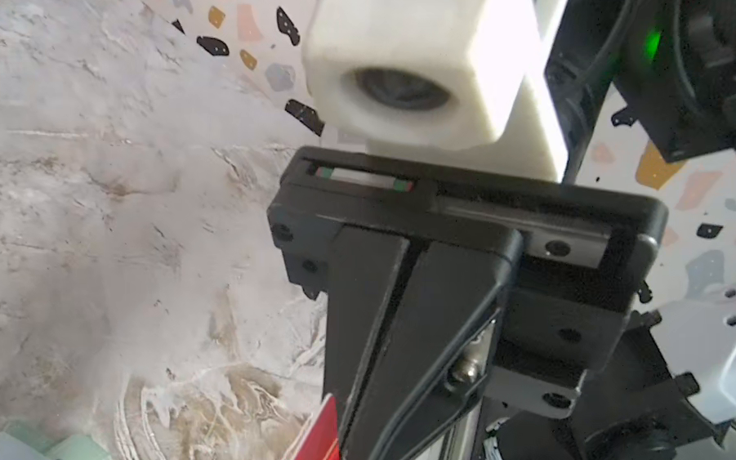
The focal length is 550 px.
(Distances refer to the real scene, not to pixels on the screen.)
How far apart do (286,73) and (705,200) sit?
0.465 m

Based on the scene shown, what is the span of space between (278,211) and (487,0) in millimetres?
92

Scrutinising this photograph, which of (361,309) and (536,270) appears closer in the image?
(361,309)

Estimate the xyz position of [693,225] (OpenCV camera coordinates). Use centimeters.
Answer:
(32.4, 0.9, 72.7)

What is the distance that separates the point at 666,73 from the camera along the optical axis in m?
0.231

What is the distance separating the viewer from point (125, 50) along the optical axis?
0.576 m

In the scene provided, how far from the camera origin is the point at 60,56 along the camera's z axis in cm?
50.8

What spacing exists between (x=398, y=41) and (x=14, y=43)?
0.520 meters

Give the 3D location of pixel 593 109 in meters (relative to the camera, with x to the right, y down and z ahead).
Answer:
(0.070, -0.034, 0.228)

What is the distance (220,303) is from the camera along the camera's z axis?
0.426m

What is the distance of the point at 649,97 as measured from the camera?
24.0 cm

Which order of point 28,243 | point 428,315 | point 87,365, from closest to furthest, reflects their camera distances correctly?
point 428,315 < point 87,365 < point 28,243

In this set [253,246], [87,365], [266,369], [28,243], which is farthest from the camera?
[253,246]

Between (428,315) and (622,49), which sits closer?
(428,315)

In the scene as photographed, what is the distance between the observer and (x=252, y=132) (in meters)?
0.610

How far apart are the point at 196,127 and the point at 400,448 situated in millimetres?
463

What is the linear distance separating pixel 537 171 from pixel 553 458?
0.340 m

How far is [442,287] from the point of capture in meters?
0.157

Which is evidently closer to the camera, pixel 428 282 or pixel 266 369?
pixel 428 282

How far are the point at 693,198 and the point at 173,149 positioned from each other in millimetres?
540

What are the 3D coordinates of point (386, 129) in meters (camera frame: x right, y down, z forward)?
(0.002, -0.018, 0.123)

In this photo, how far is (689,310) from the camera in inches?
16.50

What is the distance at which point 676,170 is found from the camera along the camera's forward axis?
70.9 centimetres
